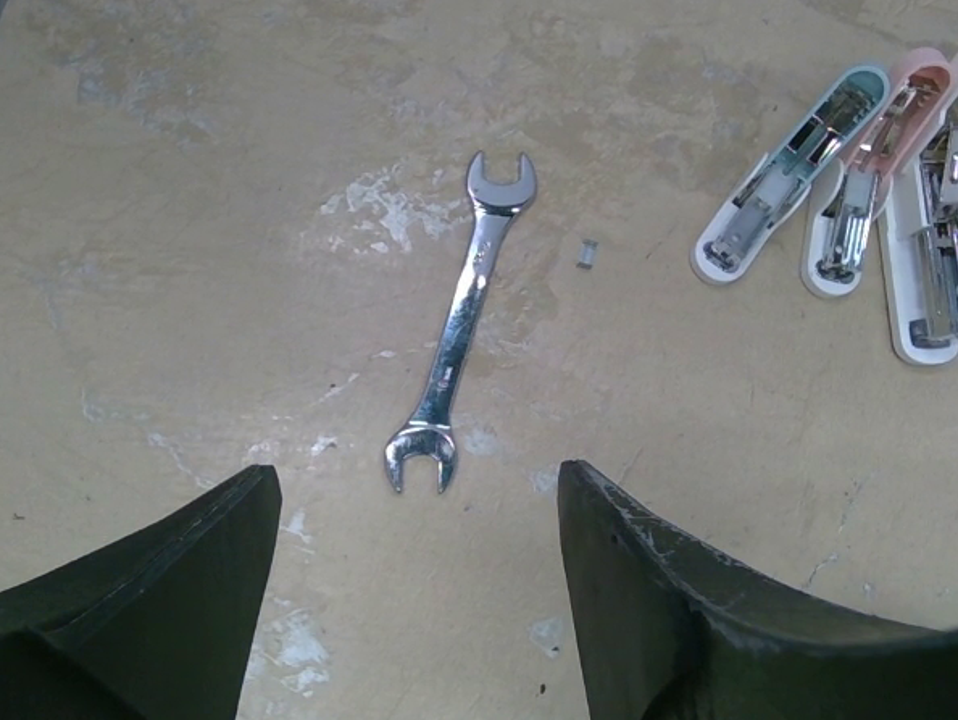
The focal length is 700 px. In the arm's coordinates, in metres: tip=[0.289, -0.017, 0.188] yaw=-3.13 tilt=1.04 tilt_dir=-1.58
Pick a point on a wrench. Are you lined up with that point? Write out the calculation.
Wrench: at (423, 439)
Where the gripper would land if it went straight down: (421, 493)
Gap right in the image ≈ 0.001 m
Gap up in the image ≈ 0.025 m
Image right, in the arm's axes = (cos(yaw), sin(yaw)) = (cos(-3.13), sin(-3.13)) = (-1.000, -0.012)
Image up, in the arm's axes = (-sin(yaw), cos(yaw)) = (0.012, -1.000)
Move = gap right × image right + gap up × image up = 0.001 × (-1.000, -0.012) + 0.025 × (0.012, -1.000) = (-0.001, -0.025) m
Target = tip + move = (0.289, -0.017) + (-0.001, -0.025) = (0.288, -0.042) m
Distance to move = √((-0.001)² + (-0.025)²) = 0.025 m
Lined up (within 0.02 m)? 0.025 ≥ 0.02, so no
